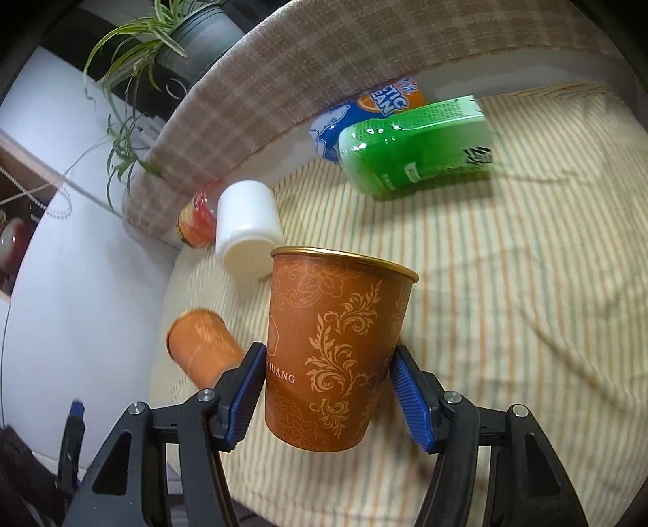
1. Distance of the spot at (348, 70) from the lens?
About 186 millimetres
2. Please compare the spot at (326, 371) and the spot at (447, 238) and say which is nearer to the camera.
The spot at (326, 371)
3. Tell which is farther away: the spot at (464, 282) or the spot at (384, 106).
The spot at (384, 106)
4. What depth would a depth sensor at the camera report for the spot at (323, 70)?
About 189 millimetres
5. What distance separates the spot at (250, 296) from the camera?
About 272 millimetres
